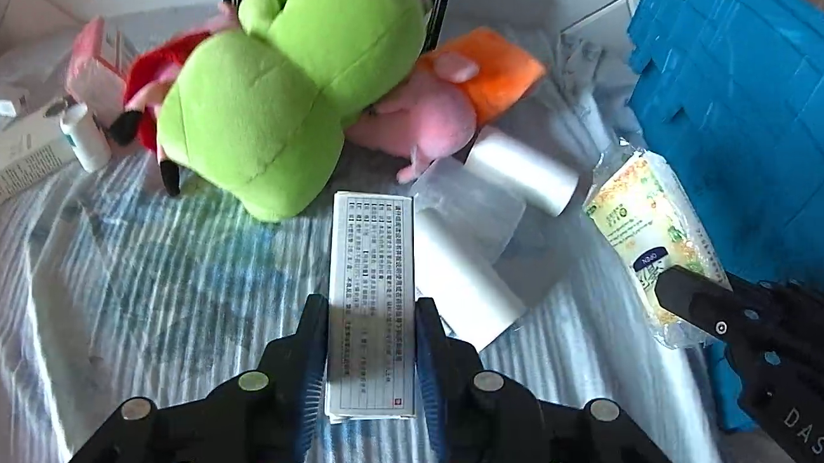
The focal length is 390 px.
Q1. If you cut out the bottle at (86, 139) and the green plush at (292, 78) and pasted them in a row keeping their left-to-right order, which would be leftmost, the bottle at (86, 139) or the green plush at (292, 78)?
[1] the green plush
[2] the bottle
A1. [2]

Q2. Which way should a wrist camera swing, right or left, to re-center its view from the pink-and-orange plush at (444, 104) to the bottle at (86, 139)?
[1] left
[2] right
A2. [1]

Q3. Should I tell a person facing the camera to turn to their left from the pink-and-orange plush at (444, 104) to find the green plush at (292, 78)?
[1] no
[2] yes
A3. [1]

